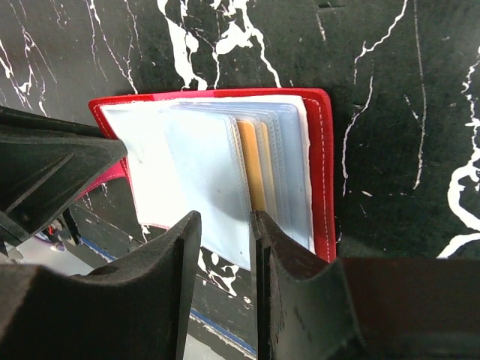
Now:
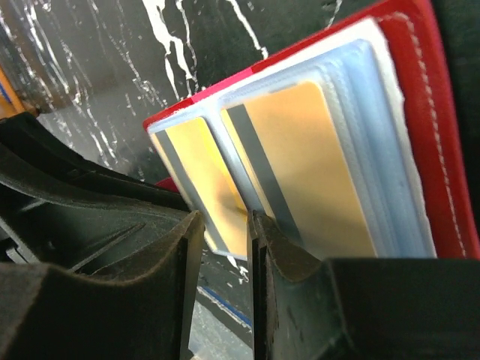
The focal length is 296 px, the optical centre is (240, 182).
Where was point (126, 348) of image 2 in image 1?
on the gripper
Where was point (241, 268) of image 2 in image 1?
[211, 272]
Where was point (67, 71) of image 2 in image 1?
[17, 57]
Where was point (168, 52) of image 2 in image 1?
[186, 86]
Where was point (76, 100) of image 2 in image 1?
[21, 89]
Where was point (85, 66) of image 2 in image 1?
[55, 62]
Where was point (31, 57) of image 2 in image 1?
out of view
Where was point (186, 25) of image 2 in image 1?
[218, 73]
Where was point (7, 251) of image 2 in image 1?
out of view
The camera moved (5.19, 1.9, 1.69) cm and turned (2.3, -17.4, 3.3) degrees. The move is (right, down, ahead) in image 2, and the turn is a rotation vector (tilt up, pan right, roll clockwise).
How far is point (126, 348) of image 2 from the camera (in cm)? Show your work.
Match in image 1: it moves with the camera, so can't triangulate
Depth by eye ≈ 5.5 cm
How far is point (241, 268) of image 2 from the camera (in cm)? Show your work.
Match in image 1: (211, 272)
Lens distortion: small
With the camera's turn undone = (211, 272) rotated by (-2.3, 17.4, -3.3) degrees = (308, 286)
Shift in x = 308 − 241 = 67 px
Pixels from centre = 308 − 240 = 68 px
Depth = (focal length × move right − pixels from centre × move ahead) ÷ shift = (296 × 5.19 − 68 × 1.69) ÷ 67 = (1536.24 − 114.92) ÷ 67 = 1421.32 ÷ 67 = 21.2 cm
